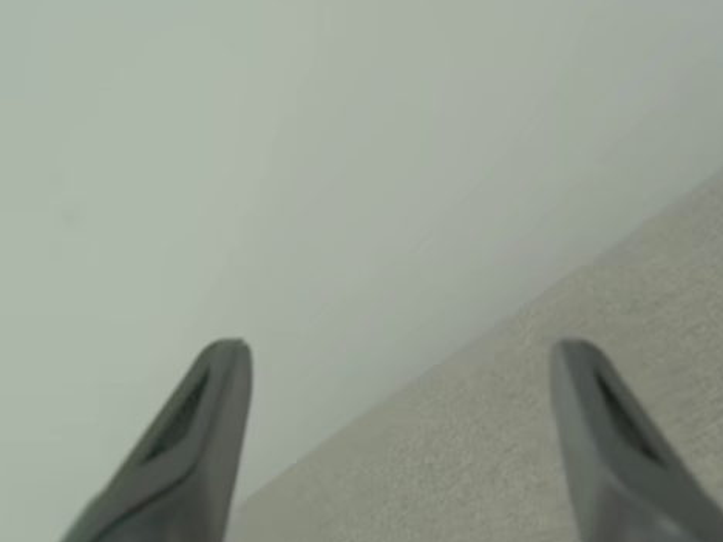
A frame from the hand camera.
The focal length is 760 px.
[request] Would you say the spot at pixel (612, 445) is behind the spot at pixel (37, 213), depth-wise, from the camera's view? Write 1 for yes and 0 for no.
[reply] 0
[request] Estimate depth: the spot at pixel (603, 416).
[reply] 8.8 centimetres
[request] is the spot at pixel (37, 153) more distant from the lens than the spot at pixel (434, 27)
Write 1 for yes and 0 for no.
[reply] 1
[request] distance from camera to the spot at pixel (397, 108)?
[reply] 63.0 centimetres
[request] Is the spot at pixel (461, 187) less than 100 centimetres away from where the picture was taken? Write 1 for yes and 0 for no.
[reply] 1
[request] How far are the spot at pixel (397, 108) and the spot at pixel (37, 153) from each other?
[reply] 32.3 centimetres
[request] Please estimate how far the spot at pixel (434, 27) lies from the spot at pixel (612, 445).
[reply] 55.5 centimetres
